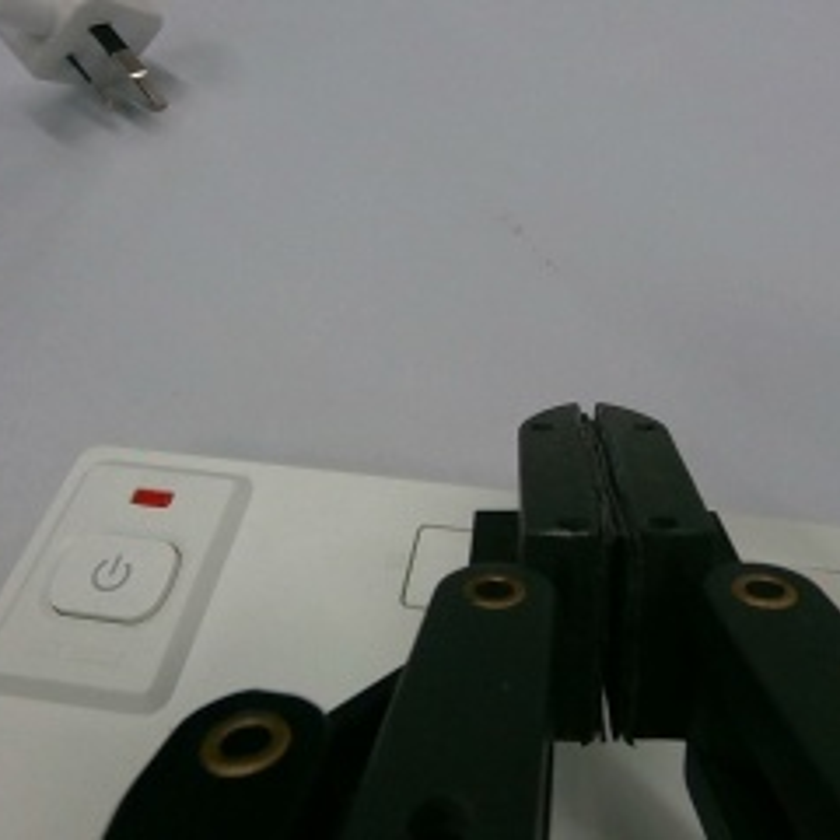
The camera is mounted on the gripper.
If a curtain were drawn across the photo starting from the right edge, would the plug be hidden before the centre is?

no

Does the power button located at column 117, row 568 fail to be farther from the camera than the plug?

yes

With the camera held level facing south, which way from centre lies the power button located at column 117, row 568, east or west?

east

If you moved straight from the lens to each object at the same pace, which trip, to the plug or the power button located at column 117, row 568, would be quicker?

the power button

